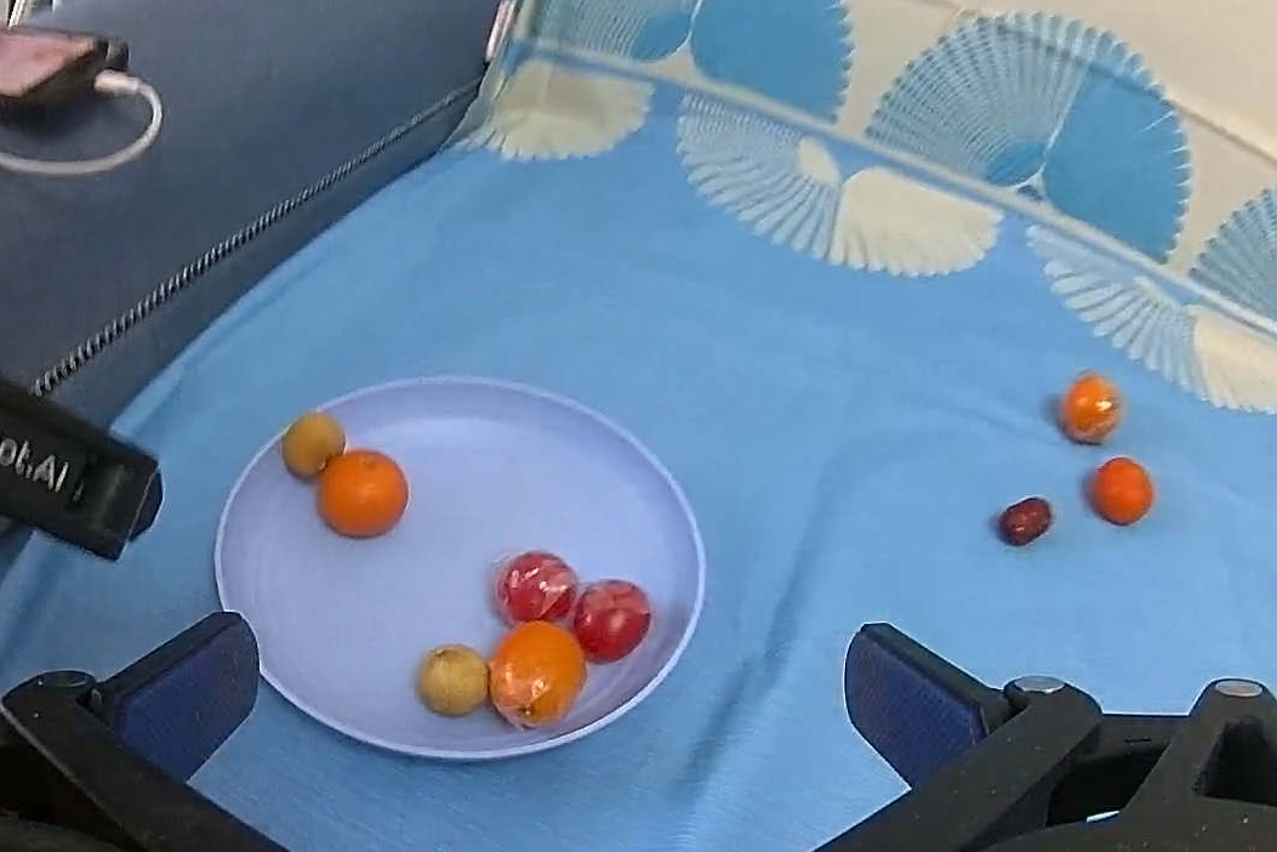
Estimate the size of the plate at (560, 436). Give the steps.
Real size: about 19.6 cm
Opposite edges: (214, 559), (704, 581)
Apparent size = sqrt((704 - 214)^2 + (581 - 559)^2) = 490 px
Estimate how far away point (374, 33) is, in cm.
56.4
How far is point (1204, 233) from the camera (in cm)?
58.8
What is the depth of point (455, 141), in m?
0.691
